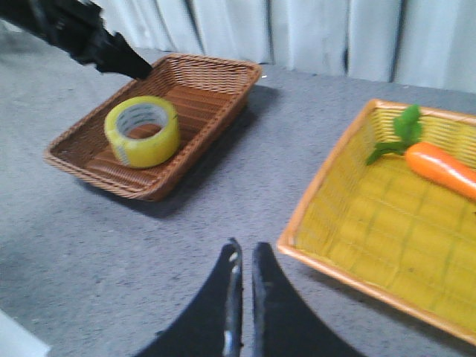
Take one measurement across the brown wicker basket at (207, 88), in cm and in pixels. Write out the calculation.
True size ≈ 34.2 cm
Edges: (89, 183), (247, 62)
Apparent size = sqrt((247 - 89)^2 + (183 - 62)^2) = 199 px
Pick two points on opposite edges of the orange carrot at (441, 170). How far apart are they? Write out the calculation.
True size ≈ 3.7 cm
Edges: (436, 182), (450, 155)
Apparent size = sqrt((450 - 436)^2 + (182 - 155)^2) = 30 px
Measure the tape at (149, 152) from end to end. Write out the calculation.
True size ≈ 11.1 cm
Edges: (110, 142), (177, 120)
Apparent size = sqrt((177 - 110)^2 + (142 - 120)^2) = 71 px
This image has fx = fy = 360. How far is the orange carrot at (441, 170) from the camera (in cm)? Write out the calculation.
Distance = focal length * true size / apparent size = 360 * 3.7 / 30 = 44.4 cm
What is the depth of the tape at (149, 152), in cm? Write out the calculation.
Distance = focal length * true size / apparent size = 360 * 11.1 / 71 = 56.3 cm
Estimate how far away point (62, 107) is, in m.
0.81
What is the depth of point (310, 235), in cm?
41.3
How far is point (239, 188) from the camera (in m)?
0.55
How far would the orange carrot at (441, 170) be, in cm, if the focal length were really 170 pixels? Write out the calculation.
Distance = focal length * true size / apparent size = 170 * 3.7 / 30 = 21.0 cm
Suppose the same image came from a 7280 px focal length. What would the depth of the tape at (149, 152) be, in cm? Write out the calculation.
Distance = focal length * true size / apparent size = 7280 * 11.1 / 71 = 1138.1 cm
